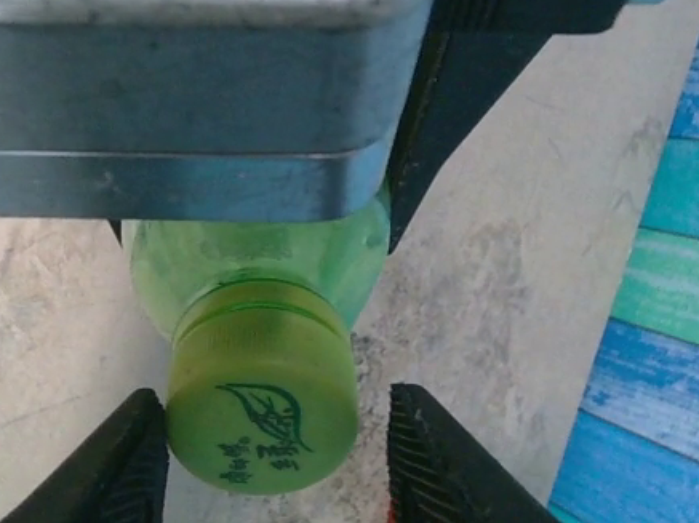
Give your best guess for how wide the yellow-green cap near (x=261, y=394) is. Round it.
3 centimeters

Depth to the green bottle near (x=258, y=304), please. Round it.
10 centimeters

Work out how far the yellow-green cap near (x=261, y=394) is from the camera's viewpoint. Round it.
9 centimeters

